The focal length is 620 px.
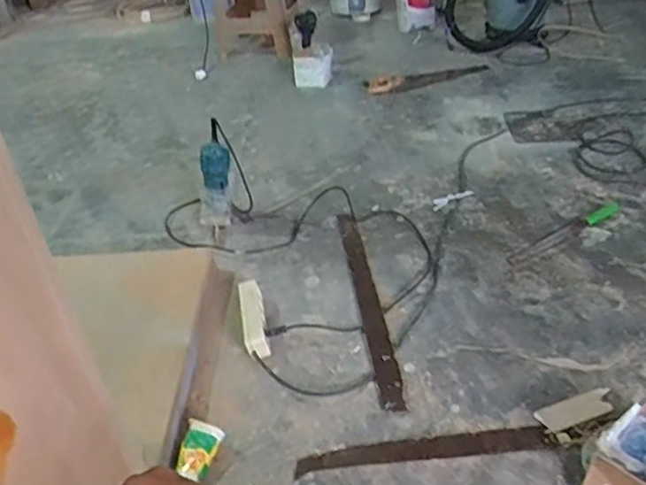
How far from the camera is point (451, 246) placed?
4.876ft

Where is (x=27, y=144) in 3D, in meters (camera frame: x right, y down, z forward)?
(-1.058, -0.351, 2.216)

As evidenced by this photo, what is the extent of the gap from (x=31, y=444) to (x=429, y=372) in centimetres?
86.7

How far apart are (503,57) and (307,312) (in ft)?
5.46

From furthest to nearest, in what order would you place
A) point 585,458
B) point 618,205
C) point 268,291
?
point 618,205, point 268,291, point 585,458

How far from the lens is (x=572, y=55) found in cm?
253.2

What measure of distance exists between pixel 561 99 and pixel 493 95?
0.29m

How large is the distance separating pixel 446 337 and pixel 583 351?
10.45 inches

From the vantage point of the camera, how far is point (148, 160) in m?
2.12

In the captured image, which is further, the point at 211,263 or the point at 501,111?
the point at 501,111

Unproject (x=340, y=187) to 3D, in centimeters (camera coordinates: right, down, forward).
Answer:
(4.9, -15.7, 175.6)

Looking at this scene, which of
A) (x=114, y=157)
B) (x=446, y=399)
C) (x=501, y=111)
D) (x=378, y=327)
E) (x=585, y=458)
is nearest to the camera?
(x=585, y=458)

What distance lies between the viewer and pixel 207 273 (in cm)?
141.6

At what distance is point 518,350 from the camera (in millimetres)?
1228

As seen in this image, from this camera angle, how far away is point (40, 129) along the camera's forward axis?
225.1 cm

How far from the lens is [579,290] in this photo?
53.74 inches

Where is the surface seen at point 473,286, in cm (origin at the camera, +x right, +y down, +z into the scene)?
(34.1, 9.9, 139.5)

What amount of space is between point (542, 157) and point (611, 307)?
63.3cm

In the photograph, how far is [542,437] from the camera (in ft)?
3.51

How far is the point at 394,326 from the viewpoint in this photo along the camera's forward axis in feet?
4.29

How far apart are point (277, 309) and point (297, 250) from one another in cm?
21.6

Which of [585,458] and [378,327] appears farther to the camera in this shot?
[378,327]

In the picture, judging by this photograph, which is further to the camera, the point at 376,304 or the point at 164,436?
the point at 376,304
